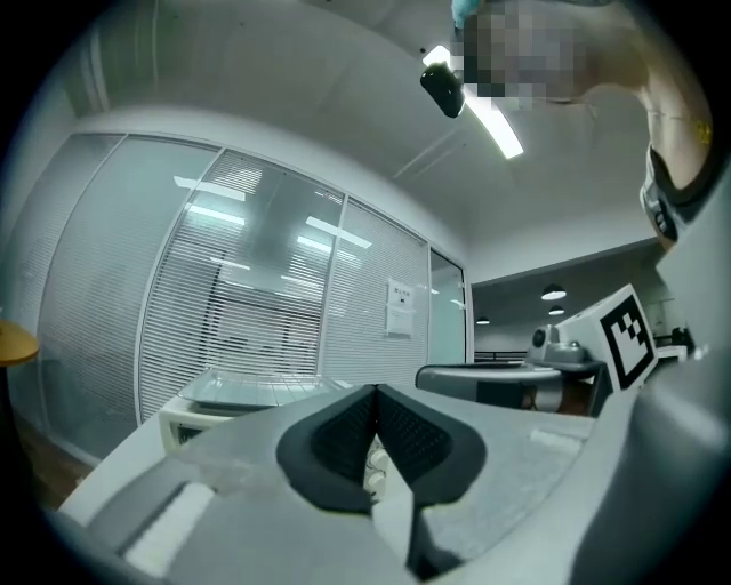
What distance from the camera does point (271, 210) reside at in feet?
3.26

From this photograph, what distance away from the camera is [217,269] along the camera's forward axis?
0.78 meters

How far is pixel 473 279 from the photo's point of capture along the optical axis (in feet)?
7.31

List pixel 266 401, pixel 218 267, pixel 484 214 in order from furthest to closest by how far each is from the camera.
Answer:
pixel 484 214 → pixel 218 267 → pixel 266 401

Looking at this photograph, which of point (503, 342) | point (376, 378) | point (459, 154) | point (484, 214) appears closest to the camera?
point (376, 378)

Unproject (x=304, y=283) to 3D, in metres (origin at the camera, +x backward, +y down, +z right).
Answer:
(-1.052, -0.074, -0.417)

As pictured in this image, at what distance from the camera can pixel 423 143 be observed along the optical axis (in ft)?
5.06

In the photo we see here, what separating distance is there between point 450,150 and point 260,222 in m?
2.11

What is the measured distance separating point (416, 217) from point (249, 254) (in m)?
1.69

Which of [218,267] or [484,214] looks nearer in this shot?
[218,267]

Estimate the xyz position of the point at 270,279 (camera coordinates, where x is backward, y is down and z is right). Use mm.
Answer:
(-942, -97, -597)

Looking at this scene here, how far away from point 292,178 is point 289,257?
2.175 feet

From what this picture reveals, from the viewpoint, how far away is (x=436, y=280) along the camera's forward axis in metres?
1.87

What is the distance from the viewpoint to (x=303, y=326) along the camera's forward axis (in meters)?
1.00

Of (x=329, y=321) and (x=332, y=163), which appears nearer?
(x=329, y=321)

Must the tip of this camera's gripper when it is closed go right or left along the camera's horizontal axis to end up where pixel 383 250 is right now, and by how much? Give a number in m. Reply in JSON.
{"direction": "right", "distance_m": 0.107}

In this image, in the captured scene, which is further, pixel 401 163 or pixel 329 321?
pixel 401 163

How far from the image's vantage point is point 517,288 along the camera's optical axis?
3375mm

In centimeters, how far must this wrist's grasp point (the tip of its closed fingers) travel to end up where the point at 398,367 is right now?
135.5

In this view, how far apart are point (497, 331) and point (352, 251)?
4266 mm

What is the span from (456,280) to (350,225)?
1.58 metres

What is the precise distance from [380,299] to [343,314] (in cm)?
35.0

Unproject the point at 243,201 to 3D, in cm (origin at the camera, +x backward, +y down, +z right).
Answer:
(-89.3, -61.5, -82.3)

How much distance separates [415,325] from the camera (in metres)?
1.53

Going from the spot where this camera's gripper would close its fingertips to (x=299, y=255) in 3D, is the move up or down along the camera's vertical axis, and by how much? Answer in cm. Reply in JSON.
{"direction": "up", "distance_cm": 31.7}

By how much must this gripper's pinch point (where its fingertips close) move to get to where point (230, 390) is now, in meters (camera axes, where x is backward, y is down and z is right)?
(-0.175, 0.153, -0.312)

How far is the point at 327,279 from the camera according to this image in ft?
3.75
